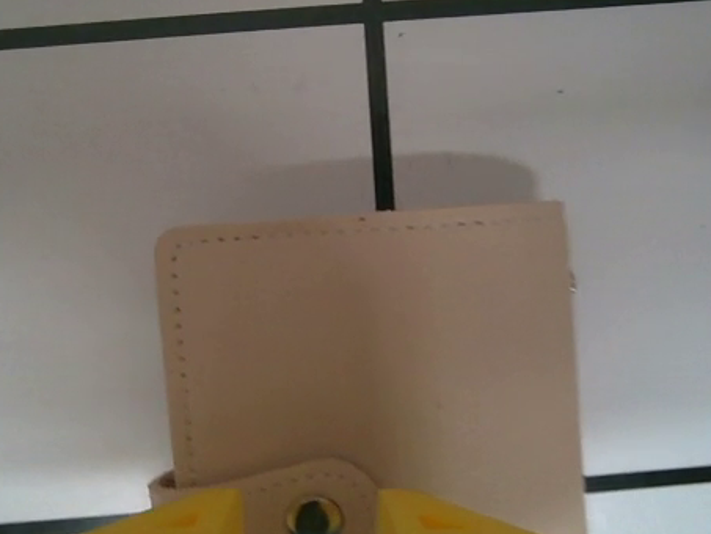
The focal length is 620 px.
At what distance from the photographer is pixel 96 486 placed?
12.3cm

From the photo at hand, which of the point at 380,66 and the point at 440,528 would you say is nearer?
the point at 440,528

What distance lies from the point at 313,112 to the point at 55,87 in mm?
51

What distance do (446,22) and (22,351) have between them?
0.107m

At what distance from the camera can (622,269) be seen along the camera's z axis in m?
0.132

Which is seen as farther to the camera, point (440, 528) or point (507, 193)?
point (507, 193)

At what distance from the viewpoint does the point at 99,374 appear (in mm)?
121

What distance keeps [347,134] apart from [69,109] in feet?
0.181

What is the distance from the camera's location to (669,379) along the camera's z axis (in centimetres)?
13.5

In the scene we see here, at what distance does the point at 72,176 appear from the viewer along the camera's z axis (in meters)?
0.119

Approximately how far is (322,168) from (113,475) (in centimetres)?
7.6

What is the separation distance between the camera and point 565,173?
0.427ft

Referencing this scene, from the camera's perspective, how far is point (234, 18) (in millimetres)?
121

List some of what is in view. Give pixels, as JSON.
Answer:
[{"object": "card holder", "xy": [368, 351]}]

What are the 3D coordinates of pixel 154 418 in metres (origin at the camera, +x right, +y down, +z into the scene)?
(-0.041, 0.031, 0.122)

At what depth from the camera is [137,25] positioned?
119 millimetres

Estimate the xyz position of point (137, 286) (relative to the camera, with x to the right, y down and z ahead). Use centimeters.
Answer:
(-4.4, 0.4, 12.2)

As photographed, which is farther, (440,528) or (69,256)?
(69,256)
